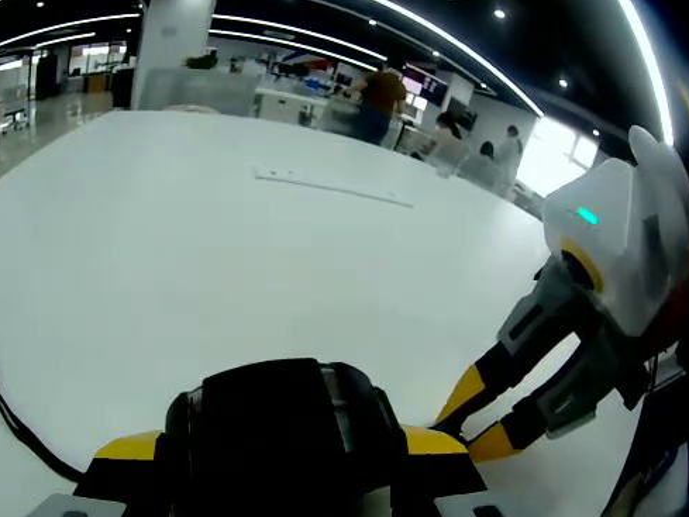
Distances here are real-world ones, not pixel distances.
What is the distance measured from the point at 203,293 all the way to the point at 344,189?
1.101 ft

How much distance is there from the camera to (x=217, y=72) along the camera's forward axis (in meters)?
0.935

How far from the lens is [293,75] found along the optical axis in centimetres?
496.4

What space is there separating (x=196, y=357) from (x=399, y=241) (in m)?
0.294

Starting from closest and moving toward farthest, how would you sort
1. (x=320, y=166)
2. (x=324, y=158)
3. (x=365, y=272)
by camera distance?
(x=365, y=272) < (x=320, y=166) < (x=324, y=158)

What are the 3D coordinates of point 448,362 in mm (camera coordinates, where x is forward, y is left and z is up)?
(231, -91, -85)

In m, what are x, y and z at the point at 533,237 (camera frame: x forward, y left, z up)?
(0.832, -0.618, 0.083)

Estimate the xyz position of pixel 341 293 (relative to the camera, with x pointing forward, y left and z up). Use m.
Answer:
(0.257, 0.002, -0.030)

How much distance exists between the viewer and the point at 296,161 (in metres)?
0.547

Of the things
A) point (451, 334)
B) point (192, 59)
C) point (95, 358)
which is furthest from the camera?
point (192, 59)

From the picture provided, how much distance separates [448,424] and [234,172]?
414 mm

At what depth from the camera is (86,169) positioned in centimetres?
30.2

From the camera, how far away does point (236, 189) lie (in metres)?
0.364

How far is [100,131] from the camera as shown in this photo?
458mm

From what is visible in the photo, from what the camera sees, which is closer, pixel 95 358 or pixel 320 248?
pixel 95 358

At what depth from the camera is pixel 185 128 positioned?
0.572m

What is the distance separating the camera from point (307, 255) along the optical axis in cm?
28.9

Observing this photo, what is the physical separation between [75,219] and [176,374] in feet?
0.729

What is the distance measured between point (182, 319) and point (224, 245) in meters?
0.098

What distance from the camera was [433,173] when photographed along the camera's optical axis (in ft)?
3.088

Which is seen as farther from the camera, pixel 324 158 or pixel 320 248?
pixel 324 158

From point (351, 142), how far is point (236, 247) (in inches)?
29.73

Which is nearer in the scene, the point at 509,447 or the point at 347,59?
the point at 509,447
